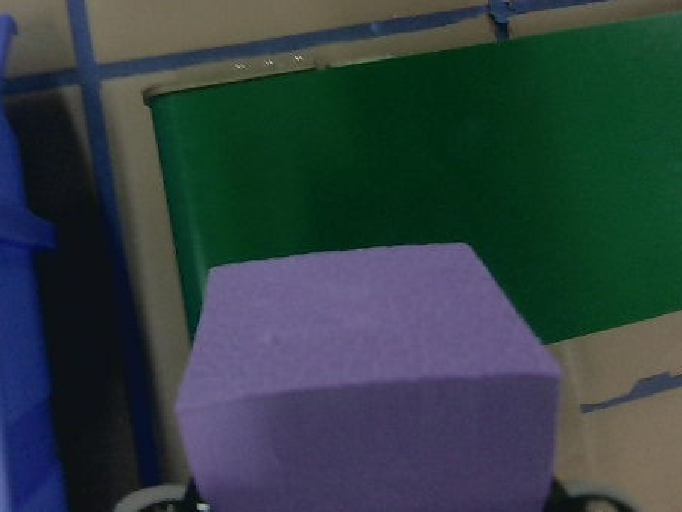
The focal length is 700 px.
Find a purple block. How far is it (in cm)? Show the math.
Position in the image: (366, 409)
Opposite edges: (178, 401), (556, 401)
Size in the image = 556 - 178 = 378 px
Real size ~ 5.7 cm
Distance from the camera = focal length * real size / size in the image = 700 * 5.7 / 378 = 10.6 cm
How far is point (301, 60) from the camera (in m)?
0.402
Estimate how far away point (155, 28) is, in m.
0.395
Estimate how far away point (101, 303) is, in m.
0.369
